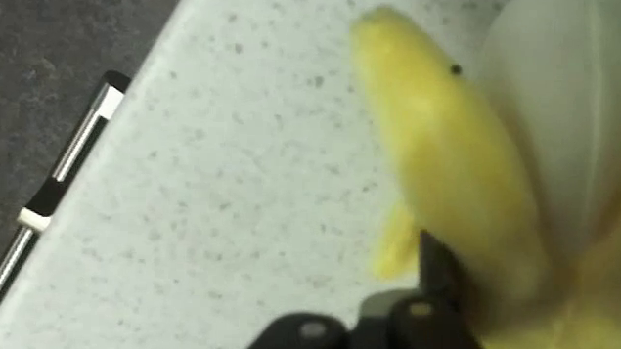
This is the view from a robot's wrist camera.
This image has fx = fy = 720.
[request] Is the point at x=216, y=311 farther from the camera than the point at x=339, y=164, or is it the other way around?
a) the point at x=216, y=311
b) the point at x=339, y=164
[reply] a) the point at x=216, y=311
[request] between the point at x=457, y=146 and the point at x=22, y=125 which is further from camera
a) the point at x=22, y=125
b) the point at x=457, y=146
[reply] a) the point at x=22, y=125
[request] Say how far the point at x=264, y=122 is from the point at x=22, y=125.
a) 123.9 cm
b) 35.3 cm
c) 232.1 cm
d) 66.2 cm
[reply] a) 123.9 cm
